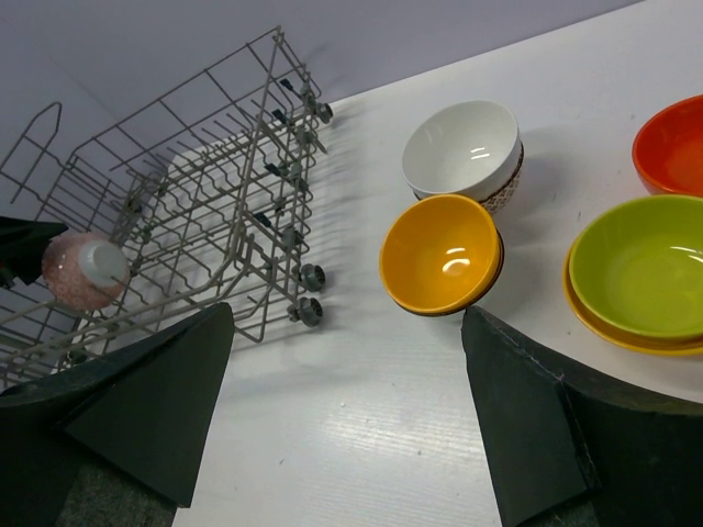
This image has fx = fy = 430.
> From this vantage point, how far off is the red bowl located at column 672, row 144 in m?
0.368 m
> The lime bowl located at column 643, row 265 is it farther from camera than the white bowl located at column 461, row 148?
No
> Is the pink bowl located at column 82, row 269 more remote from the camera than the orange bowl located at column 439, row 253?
Yes
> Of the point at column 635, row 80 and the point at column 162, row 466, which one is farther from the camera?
The point at column 635, row 80
